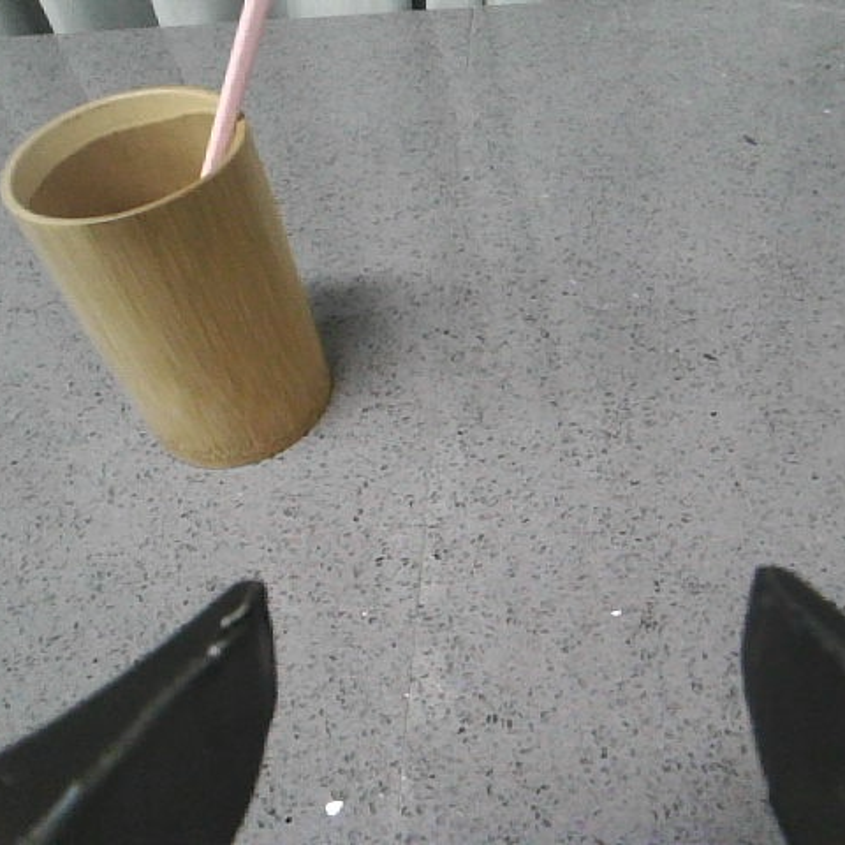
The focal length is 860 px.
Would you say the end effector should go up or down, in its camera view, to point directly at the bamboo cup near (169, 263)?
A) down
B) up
B)

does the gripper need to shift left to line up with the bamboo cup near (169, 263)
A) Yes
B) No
A)

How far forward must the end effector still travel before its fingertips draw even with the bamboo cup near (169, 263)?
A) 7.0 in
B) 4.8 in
A)

